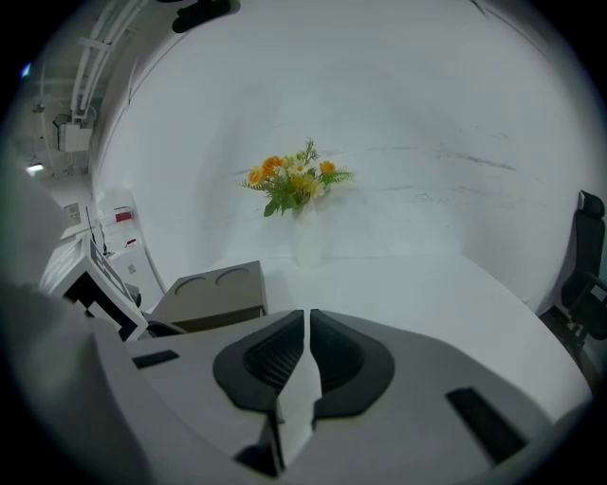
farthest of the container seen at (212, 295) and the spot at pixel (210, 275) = spot at pixel (210, 275)
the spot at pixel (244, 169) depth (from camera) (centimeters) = 40.2
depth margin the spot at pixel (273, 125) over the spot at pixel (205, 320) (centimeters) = 15.4
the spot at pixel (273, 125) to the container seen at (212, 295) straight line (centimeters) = 45.7
